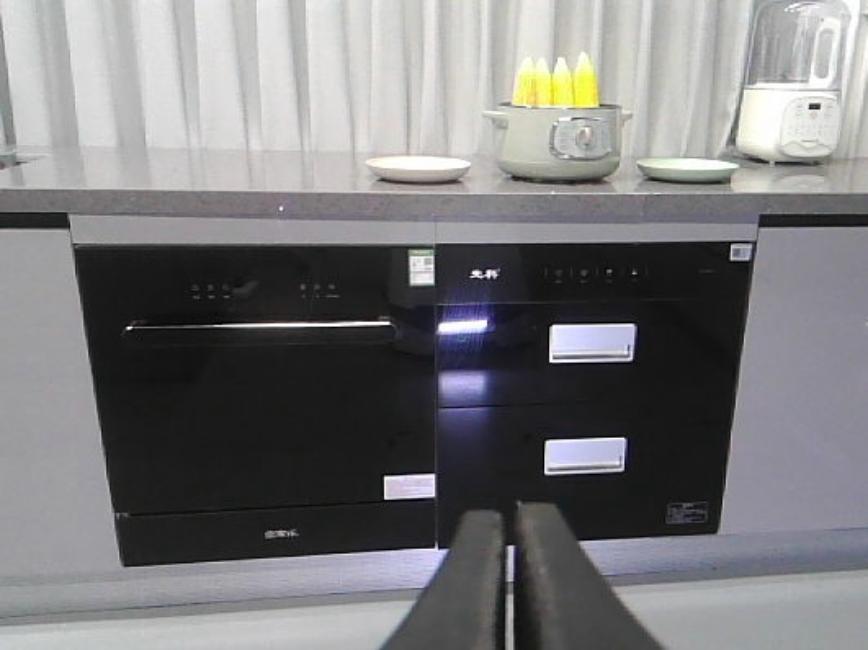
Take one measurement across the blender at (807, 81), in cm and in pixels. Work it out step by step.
True span ≈ 23.1 cm
Opposite edges: (746, 74), (844, 86)
Apparent span = √((844 − 746)² + (86 − 74)²) = 99 px
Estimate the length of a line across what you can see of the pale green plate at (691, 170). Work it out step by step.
True span ≈ 18.2 cm
Opposite edges: (639, 170), (736, 170)
Apparent span = 736 − 639 = 97 px
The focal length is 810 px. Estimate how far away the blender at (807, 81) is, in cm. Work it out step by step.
Depth = focal length × true span ÷ apparent span = 810 × 23.1 ÷ 99 = 189.0 cm
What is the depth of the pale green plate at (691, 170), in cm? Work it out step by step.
Depth = focal length × true span ÷ apparent span = 810 × 18.2 ÷ 97 = 152.0 cm
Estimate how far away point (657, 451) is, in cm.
161.9
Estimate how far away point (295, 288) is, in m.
1.397
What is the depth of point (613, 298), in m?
1.490
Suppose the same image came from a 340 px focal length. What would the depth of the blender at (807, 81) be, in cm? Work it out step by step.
Depth = focal length × true span ÷ apparent span = 340 × 23.1 ÷ 99 = 79.3 cm
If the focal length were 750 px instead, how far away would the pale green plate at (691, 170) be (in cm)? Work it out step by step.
Depth = focal length × true span ÷ apparent span = 750 × 18.2 ÷ 97 = 140.7 cm
